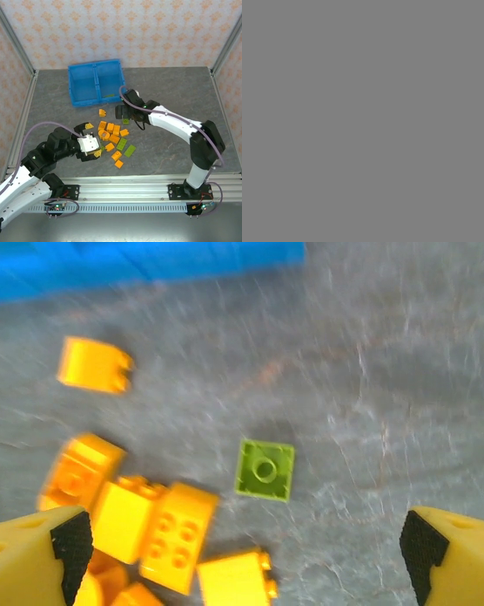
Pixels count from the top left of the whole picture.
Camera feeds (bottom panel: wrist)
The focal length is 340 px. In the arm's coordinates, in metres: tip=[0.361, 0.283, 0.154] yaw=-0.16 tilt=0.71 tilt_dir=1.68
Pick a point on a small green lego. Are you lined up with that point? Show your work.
Small green lego: pixel (265, 468)
Spot straight below the gripper: (286, 495)
Error right in the image ≈ -0.013 m
Error up in the image ≈ 0.016 m
Image right, in the arm's axes = (cos(yaw), sin(yaw)) = (cos(-0.16), sin(-0.16)) = (0.987, -0.159)
Image up, in the arm's axes = (-sin(yaw), cos(yaw)) = (0.159, 0.987)
Move = error right · image right + error up · image up = -0.013 · (0.987, -0.159) + 0.016 · (0.159, 0.987) = (-0.010, 0.018) m
Target = tip + move = (0.361, 0.283) + (-0.010, 0.018) = (0.351, 0.301) m
Length of the move = √((-0.010)² + 0.018²) = 0.021 m
Lined up (within 0.02 m)? 0.021 ≥ 0.02, so no
